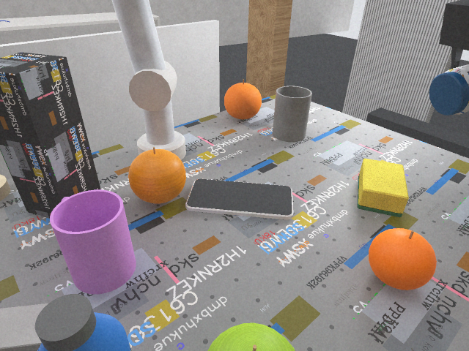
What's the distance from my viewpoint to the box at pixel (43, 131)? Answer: 38.3 cm from the camera.
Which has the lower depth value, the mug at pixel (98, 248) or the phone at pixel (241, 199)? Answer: That's the mug.
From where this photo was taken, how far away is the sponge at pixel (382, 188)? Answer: Roughly 46.9 cm from the viewpoint.
